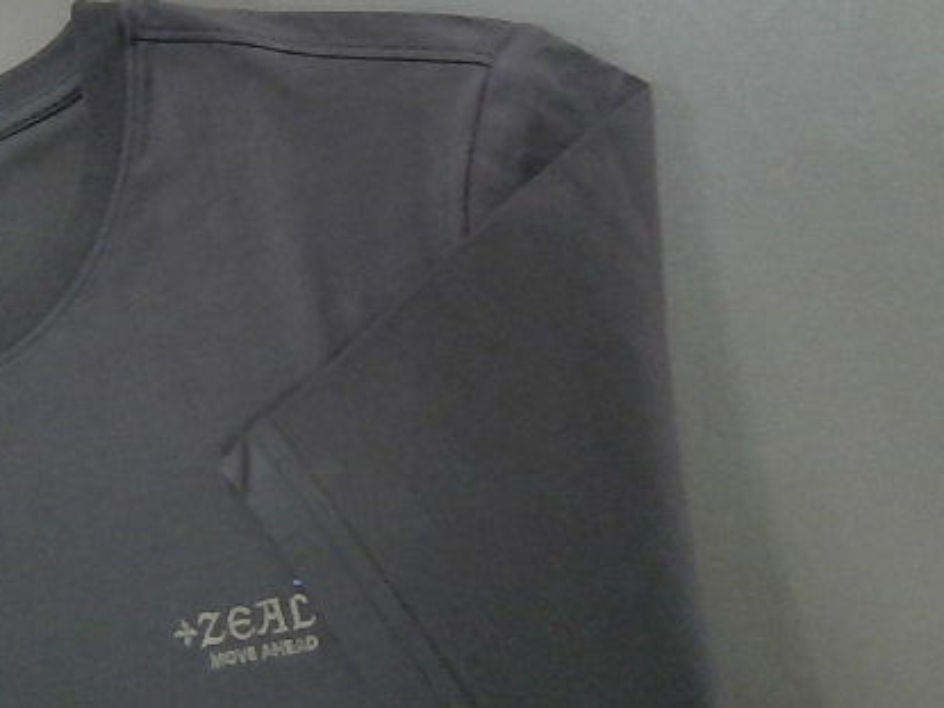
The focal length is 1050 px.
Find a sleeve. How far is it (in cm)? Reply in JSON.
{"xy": [465, 486], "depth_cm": 29.8}
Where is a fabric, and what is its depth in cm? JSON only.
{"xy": [176, 408], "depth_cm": 33.1}
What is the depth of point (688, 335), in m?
0.29
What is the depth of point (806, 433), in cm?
27.2
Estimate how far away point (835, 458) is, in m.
0.27
